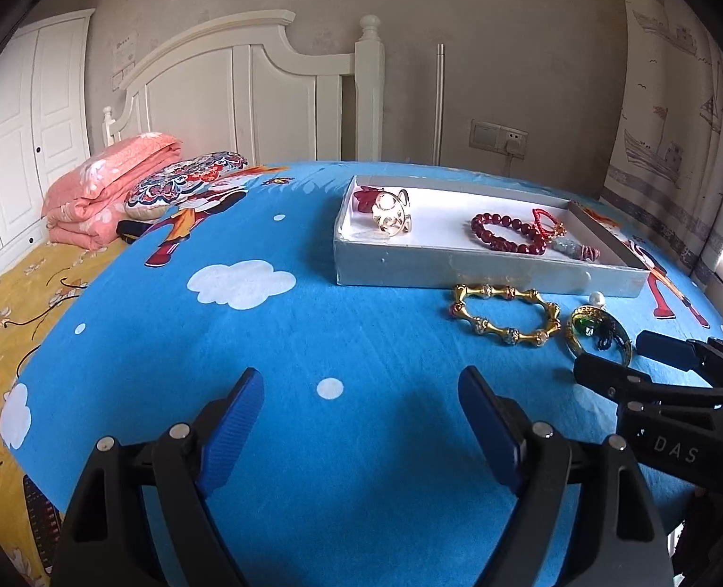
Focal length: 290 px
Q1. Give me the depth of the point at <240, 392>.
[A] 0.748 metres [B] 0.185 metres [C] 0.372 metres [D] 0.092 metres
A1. D

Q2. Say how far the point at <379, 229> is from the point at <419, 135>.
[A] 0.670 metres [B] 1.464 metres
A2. A

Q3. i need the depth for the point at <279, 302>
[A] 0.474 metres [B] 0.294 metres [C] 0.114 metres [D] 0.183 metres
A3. D

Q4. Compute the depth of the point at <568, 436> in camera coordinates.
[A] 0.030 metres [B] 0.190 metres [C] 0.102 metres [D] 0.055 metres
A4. C

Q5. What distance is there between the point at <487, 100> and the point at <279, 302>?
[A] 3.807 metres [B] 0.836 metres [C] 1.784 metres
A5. B

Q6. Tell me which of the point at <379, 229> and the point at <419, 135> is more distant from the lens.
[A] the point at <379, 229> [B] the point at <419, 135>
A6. B

